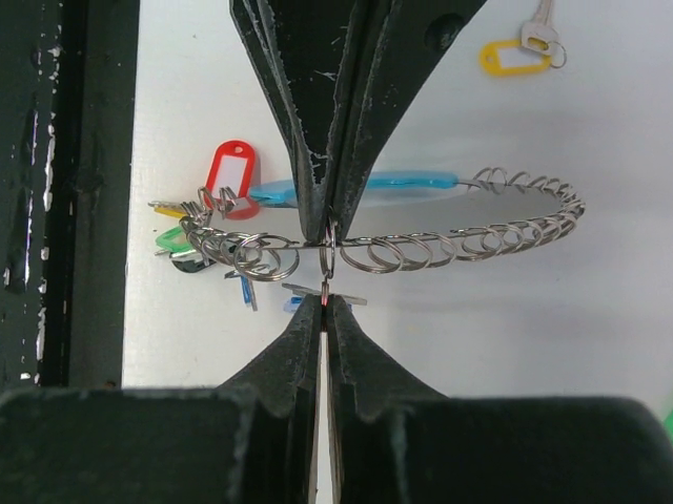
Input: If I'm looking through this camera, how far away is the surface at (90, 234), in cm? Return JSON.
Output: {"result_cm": 25.7}
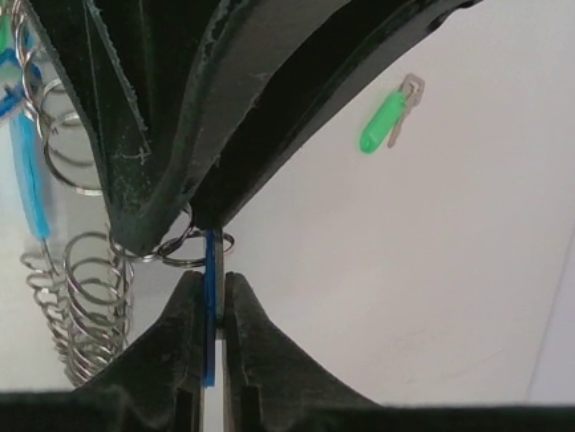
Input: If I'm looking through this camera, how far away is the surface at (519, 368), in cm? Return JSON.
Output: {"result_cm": 71.2}
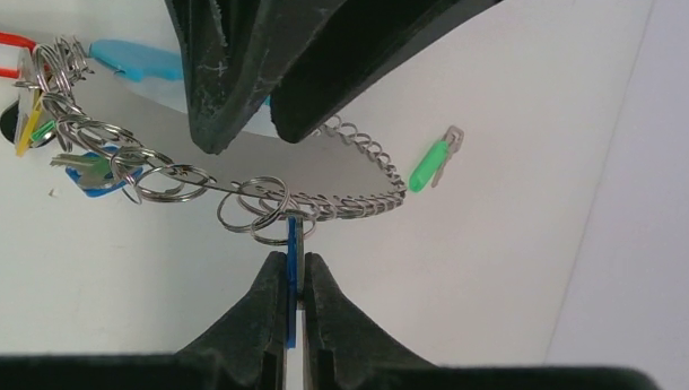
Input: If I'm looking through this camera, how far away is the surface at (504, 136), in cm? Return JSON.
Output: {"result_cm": 46.5}
